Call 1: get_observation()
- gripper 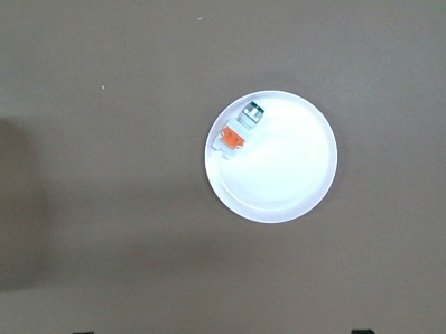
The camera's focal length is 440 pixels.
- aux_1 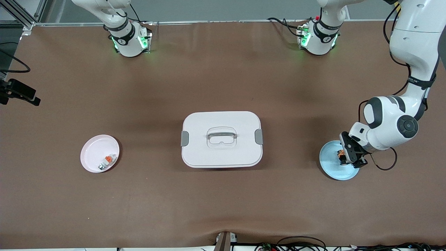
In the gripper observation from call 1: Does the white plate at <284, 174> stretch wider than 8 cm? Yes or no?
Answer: Yes
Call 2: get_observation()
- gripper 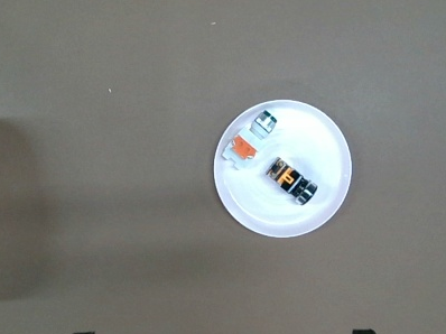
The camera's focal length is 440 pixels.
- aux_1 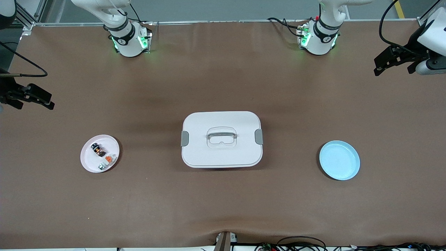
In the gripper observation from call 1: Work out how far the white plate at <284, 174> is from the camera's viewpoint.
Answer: 62.1 cm
